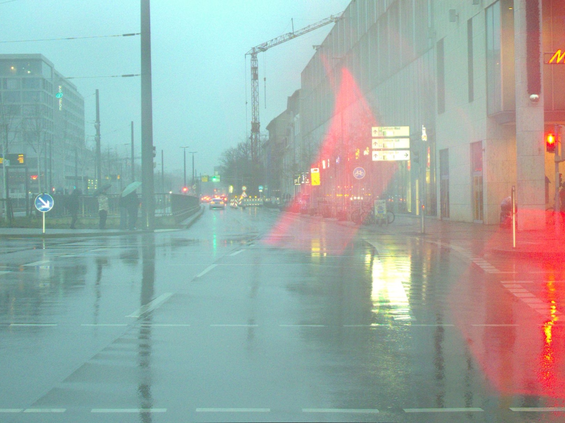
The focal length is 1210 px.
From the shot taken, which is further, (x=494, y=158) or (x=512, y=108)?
(x=494, y=158)

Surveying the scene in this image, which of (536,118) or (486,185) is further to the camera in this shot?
(486,185)

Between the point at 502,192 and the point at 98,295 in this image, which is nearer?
the point at 98,295

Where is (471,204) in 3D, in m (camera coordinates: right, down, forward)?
(8.81, -0.33, 56.34)

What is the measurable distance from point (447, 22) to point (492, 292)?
1672 cm

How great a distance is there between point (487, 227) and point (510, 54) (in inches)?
418

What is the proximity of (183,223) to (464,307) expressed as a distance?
1416 centimetres

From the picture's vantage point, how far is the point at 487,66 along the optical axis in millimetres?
52536

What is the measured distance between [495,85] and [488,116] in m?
1.97

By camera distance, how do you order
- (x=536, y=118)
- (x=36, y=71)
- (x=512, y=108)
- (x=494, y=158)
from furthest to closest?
(x=494, y=158)
(x=512, y=108)
(x=536, y=118)
(x=36, y=71)

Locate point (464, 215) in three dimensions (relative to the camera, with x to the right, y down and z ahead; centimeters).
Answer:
(875, 22, 5819)

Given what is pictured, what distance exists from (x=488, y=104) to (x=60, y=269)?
71.5ft

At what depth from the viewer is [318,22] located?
5638 cm

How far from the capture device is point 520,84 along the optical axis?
48263mm

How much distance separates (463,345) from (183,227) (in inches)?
596

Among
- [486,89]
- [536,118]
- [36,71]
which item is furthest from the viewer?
[486,89]

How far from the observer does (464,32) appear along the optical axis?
57.4 metres

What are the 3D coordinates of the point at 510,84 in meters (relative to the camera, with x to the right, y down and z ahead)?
(9.11, -5.05, 48.30)

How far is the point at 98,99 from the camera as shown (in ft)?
130

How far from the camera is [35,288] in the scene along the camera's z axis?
39230mm

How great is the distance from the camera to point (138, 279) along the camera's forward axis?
1565 inches

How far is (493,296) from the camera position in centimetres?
5124

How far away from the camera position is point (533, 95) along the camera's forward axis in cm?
4496
